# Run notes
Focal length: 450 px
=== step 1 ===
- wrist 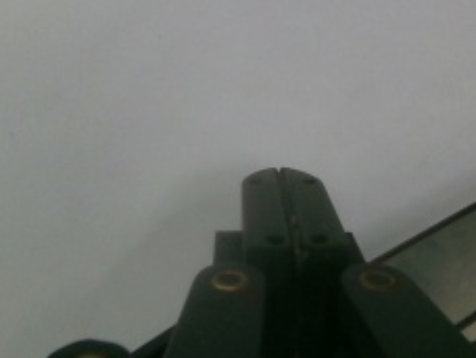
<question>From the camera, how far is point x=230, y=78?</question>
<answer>134 mm.</answer>
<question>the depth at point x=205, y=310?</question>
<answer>63 mm.</answer>
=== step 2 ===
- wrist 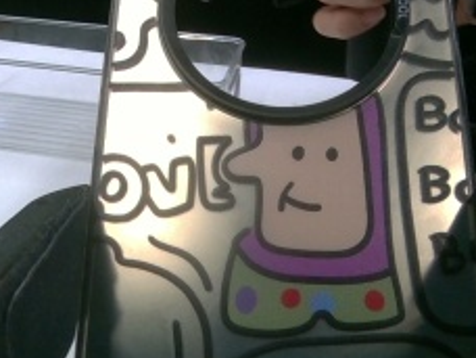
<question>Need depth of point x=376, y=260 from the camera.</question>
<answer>82 mm.</answer>
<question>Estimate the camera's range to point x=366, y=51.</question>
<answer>254 mm.</answer>
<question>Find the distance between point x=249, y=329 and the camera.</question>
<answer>79 mm.</answer>
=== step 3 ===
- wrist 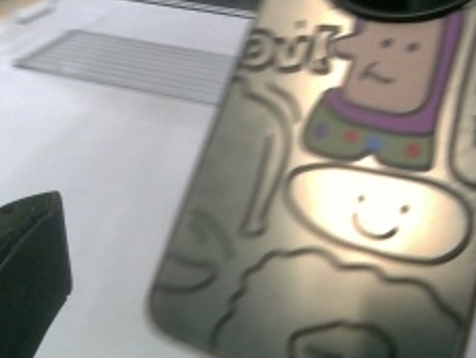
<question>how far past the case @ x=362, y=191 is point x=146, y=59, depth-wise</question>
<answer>294 mm.</answer>
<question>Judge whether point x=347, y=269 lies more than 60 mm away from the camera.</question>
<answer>Yes.</answer>
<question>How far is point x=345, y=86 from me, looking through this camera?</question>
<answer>114 mm.</answer>
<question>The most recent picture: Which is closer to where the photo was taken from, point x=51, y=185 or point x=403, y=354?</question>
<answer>Point x=403, y=354.</answer>
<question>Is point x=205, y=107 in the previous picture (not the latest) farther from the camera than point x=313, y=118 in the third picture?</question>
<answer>No.</answer>
